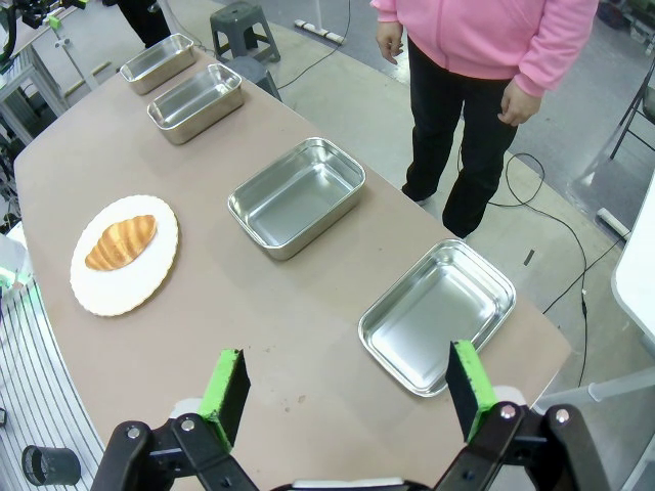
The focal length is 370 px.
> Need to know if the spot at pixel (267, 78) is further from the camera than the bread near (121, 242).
Yep.
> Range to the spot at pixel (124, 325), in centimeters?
Approx. 50 cm.
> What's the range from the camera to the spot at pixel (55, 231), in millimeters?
Approx. 601 mm.
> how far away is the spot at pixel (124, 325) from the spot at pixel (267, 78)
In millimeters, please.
Approx. 1310 mm.
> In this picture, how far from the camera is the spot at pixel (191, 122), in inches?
Approx. 25 in.
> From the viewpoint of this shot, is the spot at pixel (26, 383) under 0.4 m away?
Nope.
